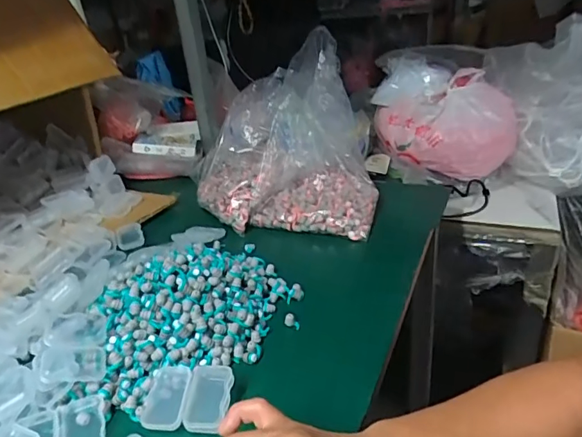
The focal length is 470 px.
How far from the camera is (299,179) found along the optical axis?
30.11 inches

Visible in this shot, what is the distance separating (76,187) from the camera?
843mm

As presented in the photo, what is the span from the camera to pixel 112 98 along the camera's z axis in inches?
38.33

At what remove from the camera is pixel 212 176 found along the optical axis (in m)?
0.85

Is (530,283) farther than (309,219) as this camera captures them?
Yes

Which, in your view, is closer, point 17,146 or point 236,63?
point 17,146

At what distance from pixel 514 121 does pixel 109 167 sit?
0.88 meters

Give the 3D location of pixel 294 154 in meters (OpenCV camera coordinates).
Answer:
(0.006, -0.103, 0.751)

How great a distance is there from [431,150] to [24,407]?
99.7 cm

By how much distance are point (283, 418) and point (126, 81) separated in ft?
2.69

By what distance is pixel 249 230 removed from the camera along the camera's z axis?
0.73 metres

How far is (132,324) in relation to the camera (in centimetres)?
47.9

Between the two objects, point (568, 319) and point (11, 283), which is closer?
point (11, 283)

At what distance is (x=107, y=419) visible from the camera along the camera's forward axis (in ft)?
1.42

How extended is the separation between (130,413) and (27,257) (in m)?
0.37

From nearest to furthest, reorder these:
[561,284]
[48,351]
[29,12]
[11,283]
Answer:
[48,351] → [11,283] → [29,12] → [561,284]

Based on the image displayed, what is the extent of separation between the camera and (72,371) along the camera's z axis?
437mm

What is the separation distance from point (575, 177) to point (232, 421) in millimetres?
806

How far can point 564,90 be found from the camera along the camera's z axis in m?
0.94

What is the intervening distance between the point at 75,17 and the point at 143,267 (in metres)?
0.47

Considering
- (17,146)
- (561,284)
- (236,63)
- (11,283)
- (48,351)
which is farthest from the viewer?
(236,63)

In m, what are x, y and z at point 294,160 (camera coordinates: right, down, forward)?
(0.006, -0.094, 0.753)

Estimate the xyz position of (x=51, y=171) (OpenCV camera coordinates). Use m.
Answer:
(-0.462, -0.091, 0.901)
